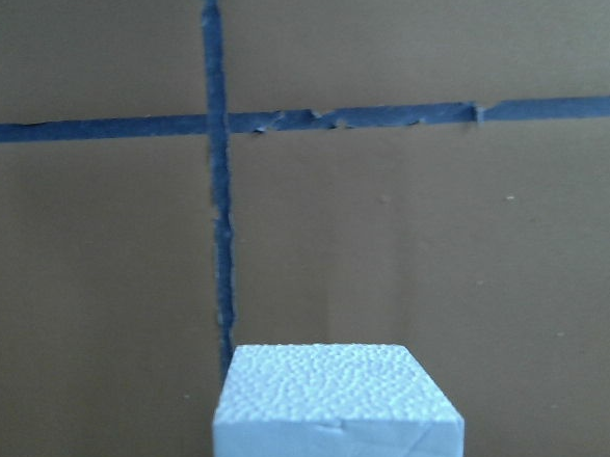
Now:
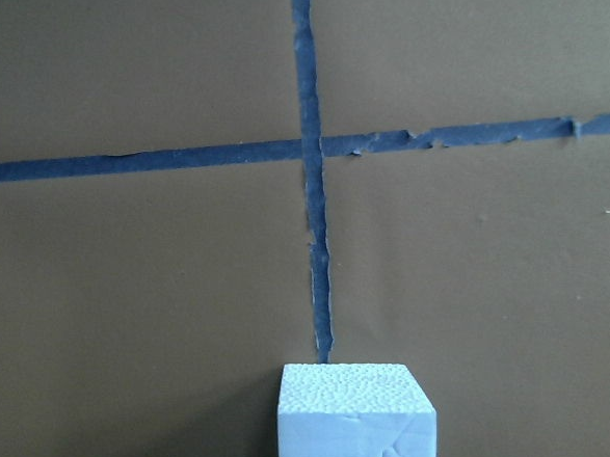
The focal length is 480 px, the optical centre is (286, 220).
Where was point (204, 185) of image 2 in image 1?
[109, 157]
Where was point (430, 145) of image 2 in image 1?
[334, 126]
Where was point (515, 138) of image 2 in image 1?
[418, 121]
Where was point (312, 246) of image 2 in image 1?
[216, 222]
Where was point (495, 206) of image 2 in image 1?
[396, 187]
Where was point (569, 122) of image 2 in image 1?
[472, 107]
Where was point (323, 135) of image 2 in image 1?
[229, 111]
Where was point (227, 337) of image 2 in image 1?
[127, 310]
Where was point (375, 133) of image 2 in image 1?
[280, 111]
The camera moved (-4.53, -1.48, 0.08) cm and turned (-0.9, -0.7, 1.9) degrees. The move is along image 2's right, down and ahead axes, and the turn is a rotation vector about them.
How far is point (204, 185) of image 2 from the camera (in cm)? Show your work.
Match in image 1: (109, 157)
Lens distortion: small
Without the rotation = (109, 157) rotated by (0.9, 0.7, -1.9) degrees = (113, 155)
Parallax in x = 113 - 204 = -91 px
Pixels from centre = 113 - 286 = -173 px
Depth = (focal length · move right - pixels from centre · move ahead) / parallax = (480 · (-4.53) - (-173) · 0.08) / (-91) = (-2174.4 - (-13.84)) / (-91) = -2160.56 / (-91) = 23.7 cm
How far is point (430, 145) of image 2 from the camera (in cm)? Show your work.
Match in image 1: (334, 126)
Lens distortion: small
Without the rotation = (334, 126) rotated by (0.9, 0.7, -1.9) degrees = (337, 116)
Parallax in x = 337 - 430 = -93 px
Pixels from centre = 337 - 286 = 51 px
Depth = (focal length · move right - pixels from centre · move ahead) / parallax = (480 · (-4.53) - 51 · 0.08) / (-93) = (-2174.4 - 4.08) / (-93) = -2178.48 / (-93) = 23.4 cm
